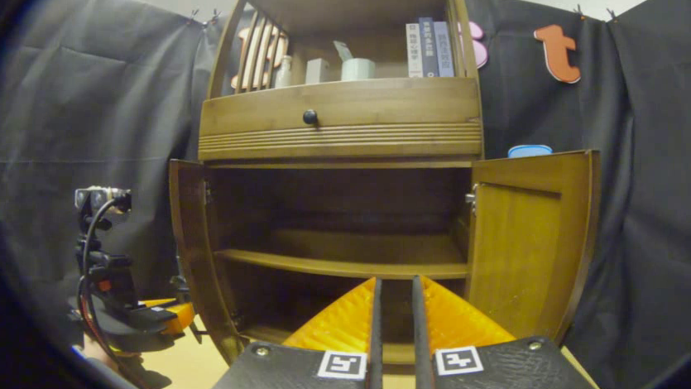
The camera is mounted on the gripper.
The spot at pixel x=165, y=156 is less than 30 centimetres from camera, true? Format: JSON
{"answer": false}
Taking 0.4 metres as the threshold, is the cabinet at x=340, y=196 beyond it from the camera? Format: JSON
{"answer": true}
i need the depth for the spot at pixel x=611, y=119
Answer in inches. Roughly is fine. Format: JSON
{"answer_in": 21}
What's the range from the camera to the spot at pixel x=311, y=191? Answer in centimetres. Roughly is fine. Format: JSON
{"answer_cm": 86}
